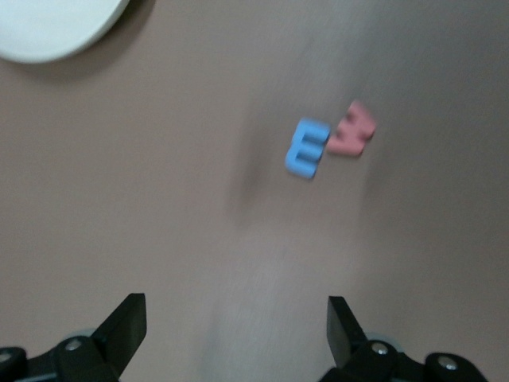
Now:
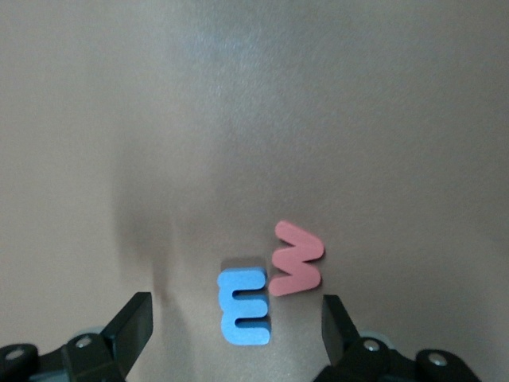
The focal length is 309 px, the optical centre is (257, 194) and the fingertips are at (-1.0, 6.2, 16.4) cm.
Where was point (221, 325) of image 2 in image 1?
[286, 154]
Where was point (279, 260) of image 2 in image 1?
[341, 130]
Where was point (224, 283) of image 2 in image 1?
[300, 129]
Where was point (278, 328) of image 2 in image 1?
[321, 172]
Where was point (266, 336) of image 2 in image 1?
[311, 173]
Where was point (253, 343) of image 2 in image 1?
[301, 174]
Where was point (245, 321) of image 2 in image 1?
[302, 159]
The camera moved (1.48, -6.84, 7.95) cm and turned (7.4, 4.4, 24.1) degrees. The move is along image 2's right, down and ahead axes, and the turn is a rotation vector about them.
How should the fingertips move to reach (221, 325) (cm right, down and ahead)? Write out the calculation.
In image 1: (286, 154)
Lens distortion: small
Without the rotation = (286, 154) rotated by (-7.4, -4.4, -24.1) degrees = (252, 190)
Parallax in y = 190 - 325 = -135 px
Pixels from centre = 190 - 194 = -4 px
Depth = (focal length × move down - pixels from centre × move ahead) / parallax = (309 × (-6.84) - (-4) × 7.95) / (-135) = (-2113.56 - (-31.8)) / (-135) = -2081.76 / (-135) = 15.4 cm
Right of the camera = (x - centre x) × depth / focal length = (221 - 257) × 15.4 / 309 = -1.8 cm
Down from the camera = (y - centre y) × depth / focal length = (325 - 194) × 15.4 / 309 = 6.5 cm
Offset = (right, down, depth) - fingertips = (-1.8, 6.5, 15.4) - (-1.0, 6.2, 16.4) = (-0.8, 0.3, -1.0) cm
Between the fingers? yes
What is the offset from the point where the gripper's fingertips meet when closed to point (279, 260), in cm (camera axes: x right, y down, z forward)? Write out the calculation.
In image 1: (341, 130)
Lens distortion: small
Without the rotation = (341, 130) rotated by (-7.4, -4.4, -24.1) degrees = (291, 148)
Parallax in y = 148 - 260 = -112 px
Pixels from centre = 148 - 194 = -46 px
Depth = (focal length × move down - pixels from centre × move ahead) / parallax = (309 × (-6.84) - (-46) × 7.95) / (-112) = (-2113.56 - (-365.7)) / (-112) = -1747.86 / (-112) = 15.6 cm
Right of the camera = (x - centre x) × depth / focal length = (279 - 257) × 15.6 / 309 = 1.1 cm
Down from the camera = (y - centre y) × depth / focal length = (260 - 194) × 15.6 / 309 = 3.3 cm
Offset = (right, down, depth) - fingertips = (1.1, 3.3, 15.6) - (-1.0, 6.2, 16.4) = (2.1, -2.9, -0.8) cm
Between the fingers? no
